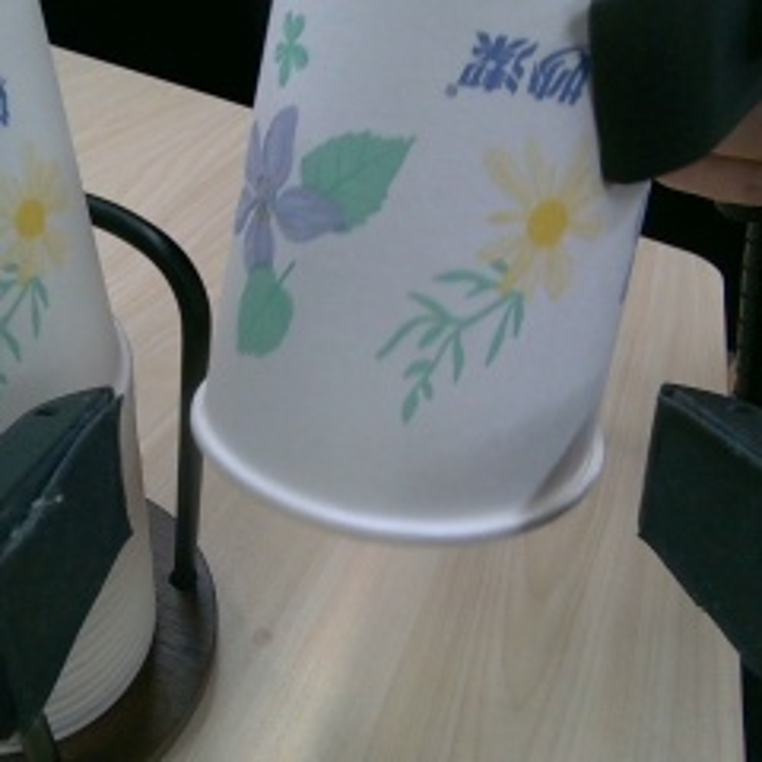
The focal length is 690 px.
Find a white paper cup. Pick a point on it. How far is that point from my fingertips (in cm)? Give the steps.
Where the fingertips would meet: at (376, 426), depth ≈ 11.4 cm
White paper cup: at (417, 312), depth ≈ 8.9 cm
Ahead = object depth - fingertip depth = 8.9 - 11.4 = -2.5 cm
Right of the fingertips ≈ 0.3 cm
Down from the fingertips ≈ -1.6 cm
Straight-line distance = sqrt(ahead^2 + right^2 + down^2) = sqrt((-2.5)^2 + 0.3^2 + (-1.6)^2) = 3.0 cm
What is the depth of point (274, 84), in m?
0.093
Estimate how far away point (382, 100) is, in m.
0.082
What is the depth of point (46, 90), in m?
0.097
